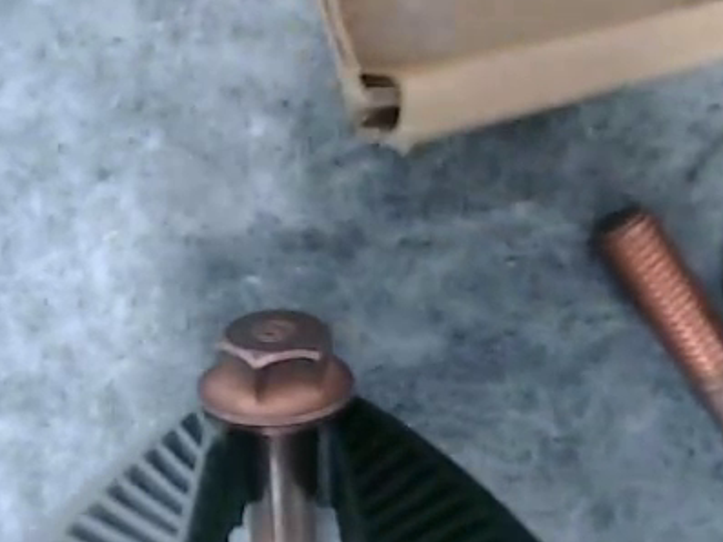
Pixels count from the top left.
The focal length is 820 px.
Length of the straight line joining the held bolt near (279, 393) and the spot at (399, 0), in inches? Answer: 2.4 in
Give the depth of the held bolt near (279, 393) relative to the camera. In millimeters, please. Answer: 111 mm
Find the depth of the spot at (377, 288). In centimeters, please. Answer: 13.6 cm
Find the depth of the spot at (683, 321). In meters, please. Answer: 0.129 m
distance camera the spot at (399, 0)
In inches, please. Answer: 5.0 in
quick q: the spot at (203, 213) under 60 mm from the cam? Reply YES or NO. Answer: NO
